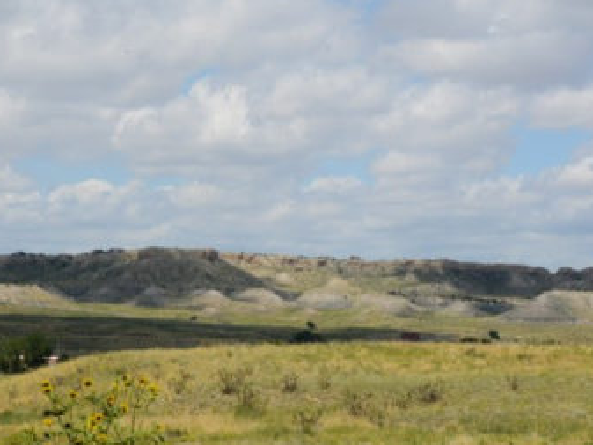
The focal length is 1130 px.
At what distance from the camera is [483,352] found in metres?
57.5

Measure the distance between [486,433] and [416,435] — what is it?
199 cm

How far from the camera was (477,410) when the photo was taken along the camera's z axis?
35.1 meters

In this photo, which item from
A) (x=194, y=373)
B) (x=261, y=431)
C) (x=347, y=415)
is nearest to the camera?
(x=261, y=431)

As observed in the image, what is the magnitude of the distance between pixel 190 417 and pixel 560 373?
21.0m

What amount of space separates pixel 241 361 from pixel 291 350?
19.4 ft

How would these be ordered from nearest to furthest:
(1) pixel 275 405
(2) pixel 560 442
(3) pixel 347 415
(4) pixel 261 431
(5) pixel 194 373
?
(2) pixel 560 442 < (4) pixel 261 431 < (3) pixel 347 415 < (1) pixel 275 405 < (5) pixel 194 373

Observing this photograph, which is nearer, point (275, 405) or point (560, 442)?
point (560, 442)

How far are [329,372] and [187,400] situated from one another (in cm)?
1048

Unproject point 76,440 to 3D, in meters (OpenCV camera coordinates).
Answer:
(-1.71, 1.70, 8.70)

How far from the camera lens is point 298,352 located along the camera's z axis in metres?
56.7

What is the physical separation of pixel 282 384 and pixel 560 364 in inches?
593

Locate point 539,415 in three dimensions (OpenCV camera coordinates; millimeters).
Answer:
(6921, 5527, 32480)

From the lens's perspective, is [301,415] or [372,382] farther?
[372,382]

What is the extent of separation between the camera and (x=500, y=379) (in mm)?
45090

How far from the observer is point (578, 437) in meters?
24.3

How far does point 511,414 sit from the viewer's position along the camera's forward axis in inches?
1316

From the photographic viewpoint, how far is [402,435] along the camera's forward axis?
24870 millimetres

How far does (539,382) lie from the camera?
4379 centimetres

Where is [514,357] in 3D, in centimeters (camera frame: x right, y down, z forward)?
(1048, 652, 5475)

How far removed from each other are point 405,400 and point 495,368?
15.6 metres

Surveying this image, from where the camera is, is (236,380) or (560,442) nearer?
(560,442)

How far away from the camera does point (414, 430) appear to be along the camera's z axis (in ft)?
89.0
